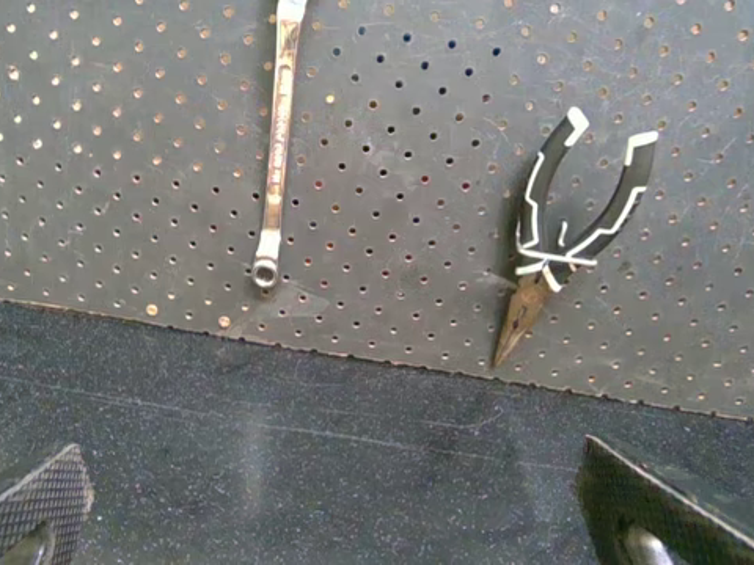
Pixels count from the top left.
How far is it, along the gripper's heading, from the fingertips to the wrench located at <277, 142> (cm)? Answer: 24.2cm.
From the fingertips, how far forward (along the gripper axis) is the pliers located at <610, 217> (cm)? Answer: 20.0cm.
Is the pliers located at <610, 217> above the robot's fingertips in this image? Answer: Yes.
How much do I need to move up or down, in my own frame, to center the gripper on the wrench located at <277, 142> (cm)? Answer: Up 1.3cm.
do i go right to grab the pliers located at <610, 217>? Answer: Yes.
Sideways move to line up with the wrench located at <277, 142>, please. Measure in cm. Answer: Left 4.2cm.
